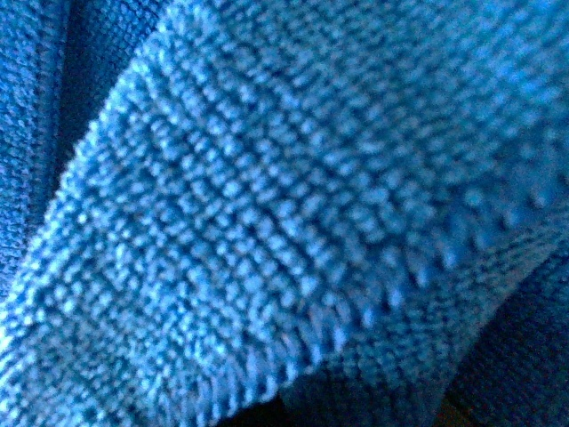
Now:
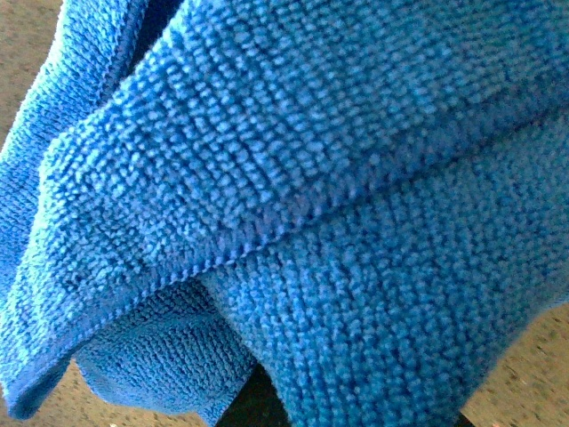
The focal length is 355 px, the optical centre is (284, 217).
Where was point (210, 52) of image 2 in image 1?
moved
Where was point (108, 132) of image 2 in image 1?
moved
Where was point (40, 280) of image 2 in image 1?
out of view
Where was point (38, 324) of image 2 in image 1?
out of view
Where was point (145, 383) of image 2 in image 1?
out of view
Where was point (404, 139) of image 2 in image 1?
moved
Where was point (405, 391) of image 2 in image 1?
on the gripper
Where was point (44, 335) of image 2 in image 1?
out of view
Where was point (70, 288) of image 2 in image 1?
out of view
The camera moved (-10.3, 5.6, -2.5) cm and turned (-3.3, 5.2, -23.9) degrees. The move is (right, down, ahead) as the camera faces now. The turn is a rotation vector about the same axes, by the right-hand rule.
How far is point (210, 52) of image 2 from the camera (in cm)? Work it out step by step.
Match in image 1: it moved, so can't triangulate
Estimated depth ≈ 5.5 cm
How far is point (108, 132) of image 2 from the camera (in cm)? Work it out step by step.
Match in image 1: it moved, so can't triangulate
Estimated depth ≈ 5.6 cm
